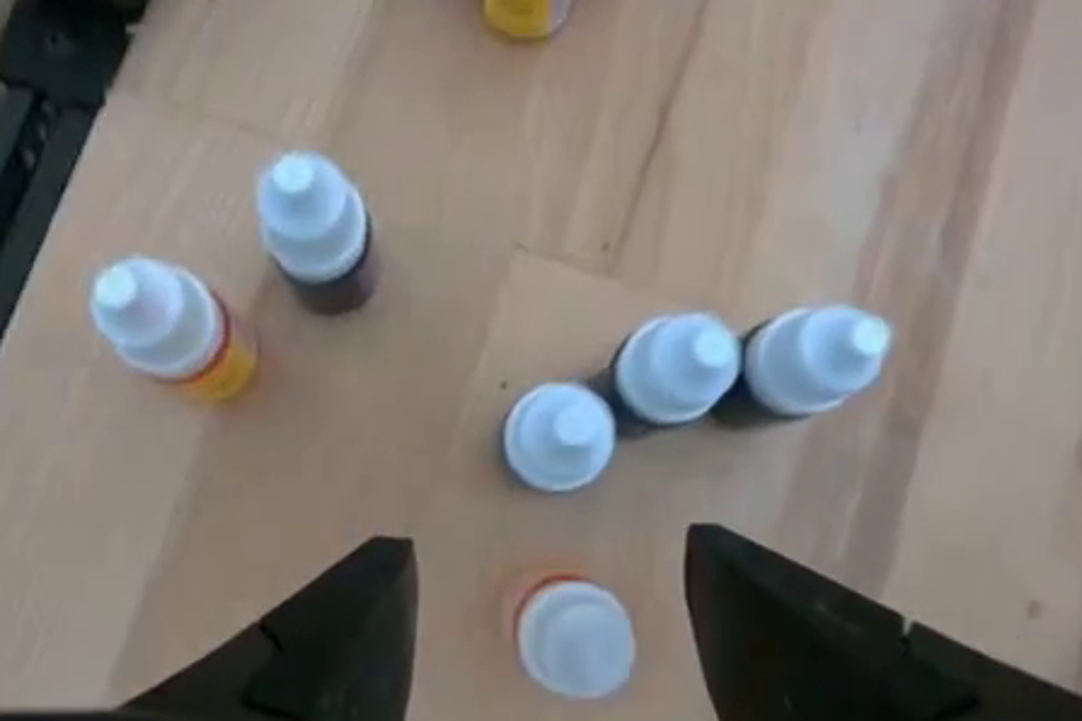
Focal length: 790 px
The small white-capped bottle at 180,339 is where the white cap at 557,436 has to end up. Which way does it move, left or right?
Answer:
left
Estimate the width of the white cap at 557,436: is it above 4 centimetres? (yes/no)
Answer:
No
